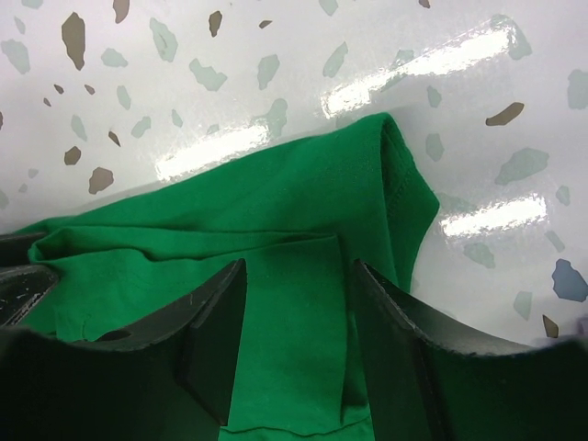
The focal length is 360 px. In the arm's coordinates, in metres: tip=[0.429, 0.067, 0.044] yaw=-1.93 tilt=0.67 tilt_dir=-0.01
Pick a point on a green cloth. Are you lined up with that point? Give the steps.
Green cloth: pixel (303, 207)
Spot straight below the gripper: (302, 263)
Gap right in the picture ≈ 0.001 m
Gap up in the picture ≈ 0.025 m
Picture right, in the arm's axes = (cos(yaw), sin(yaw)) = (cos(-1.93), sin(-1.93)) = (-0.352, -0.936)
Picture up, in the arm's axes = (-sin(yaw), cos(yaw)) = (0.936, -0.352)
Move = gap right × picture right + gap up × picture up = 0.001 × (-0.352, -0.936) + 0.025 × (0.936, -0.352) = (0.023, -0.010) m
New position = tip + move = (0.429, 0.067) + (0.023, -0.010) = (0.452, 0.057) m
Distance to move = √(0.023² + (-0.010)²) = 0.025 m
Lined up (within 0.02 m)? 0.025 ≥ 0.02, so no
